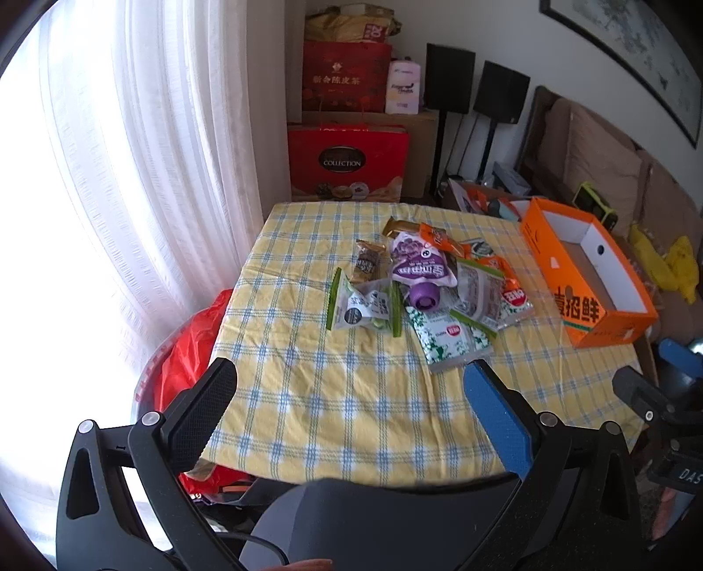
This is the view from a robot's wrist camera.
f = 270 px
1. For the red bag at column 188, row 352 and the orange cardboard box at column 580, row 303, which is farther from the camera?
The red bag
2. Judging by depth only, is the purple spouted pouch at column 418, row 272 nearer to the viewer than the yellow checked tablecloth at column 333, row 409?
No
3. Along the viewing direction, how far away is the spot at pixel column 397, row 221?
Approx. 37.3 centimetres
4. Say whether the spot at pixel column 401, row 210 sits closer to the lens than the white curtain at column 144, row 176 does.
No
5. the spot at pixel column 454, row 456 or the spot at pixel column 527, row 363 nearer to camera
The spot at pixel column 454, row 456
6. Which is the more faraway one, the spot at pixel column 483, row 434 or the spot at pixel column 349, row 95?
The spot at pixel column 349, row 95
